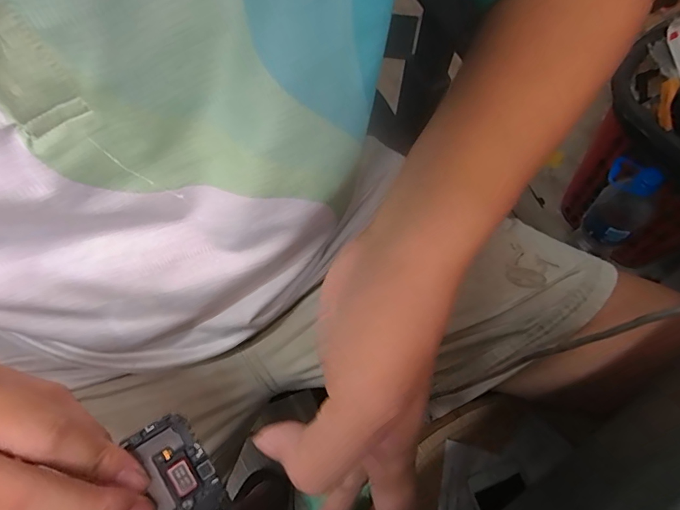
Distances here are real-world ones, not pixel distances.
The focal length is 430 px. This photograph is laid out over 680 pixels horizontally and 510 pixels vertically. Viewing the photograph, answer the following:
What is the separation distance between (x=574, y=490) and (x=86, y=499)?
0.524 meters

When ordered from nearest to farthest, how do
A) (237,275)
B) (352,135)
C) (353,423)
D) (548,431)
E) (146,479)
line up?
(353,423), (146,479), (352,135), (237,275), (548,431)

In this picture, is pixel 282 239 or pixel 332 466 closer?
pixel 332 466

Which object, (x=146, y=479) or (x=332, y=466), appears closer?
(x=332, y=466)

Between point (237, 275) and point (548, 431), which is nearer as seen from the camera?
point (237, 275)

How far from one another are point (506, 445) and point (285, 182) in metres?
0.482

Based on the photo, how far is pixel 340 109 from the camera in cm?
23.1

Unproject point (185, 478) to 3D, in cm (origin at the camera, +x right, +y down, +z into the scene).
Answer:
(-7.9, 11.4, 22.5)

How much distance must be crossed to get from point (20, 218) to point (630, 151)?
2.494ft

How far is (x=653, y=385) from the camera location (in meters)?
0.464

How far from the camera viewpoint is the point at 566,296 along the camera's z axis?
1.099 ft

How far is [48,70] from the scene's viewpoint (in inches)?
6.91

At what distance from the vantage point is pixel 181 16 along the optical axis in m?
0.180

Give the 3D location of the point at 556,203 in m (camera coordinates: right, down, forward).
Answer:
(0.503, -0.120, 0.979)

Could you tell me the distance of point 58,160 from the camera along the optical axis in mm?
201

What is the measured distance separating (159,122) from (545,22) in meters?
0.206

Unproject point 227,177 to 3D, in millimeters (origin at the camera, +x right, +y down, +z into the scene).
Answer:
(-63, -43, 245)

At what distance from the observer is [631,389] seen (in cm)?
48.6

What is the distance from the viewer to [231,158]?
0.776 ft

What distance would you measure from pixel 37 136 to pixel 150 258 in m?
0.097

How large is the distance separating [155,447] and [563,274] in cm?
31.3

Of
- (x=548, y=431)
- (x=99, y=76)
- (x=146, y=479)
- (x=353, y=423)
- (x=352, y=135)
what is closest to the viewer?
(x=353, y=423)

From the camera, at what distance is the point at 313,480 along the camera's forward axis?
0.160 m
